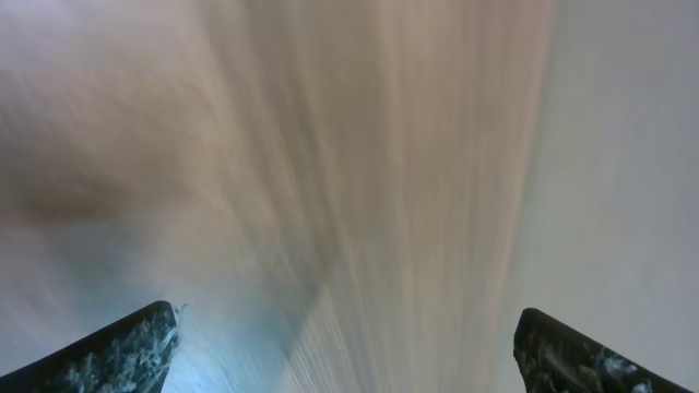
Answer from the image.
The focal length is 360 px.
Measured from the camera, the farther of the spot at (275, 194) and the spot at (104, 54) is the spot at (275, 194).
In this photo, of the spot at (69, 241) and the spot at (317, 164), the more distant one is the spot at (317, 164).
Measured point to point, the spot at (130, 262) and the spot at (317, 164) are 80 mm apart.
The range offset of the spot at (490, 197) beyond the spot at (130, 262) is 197 mm.
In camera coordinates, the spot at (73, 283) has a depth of 105 mm.
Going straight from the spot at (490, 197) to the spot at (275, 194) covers 226 mm.
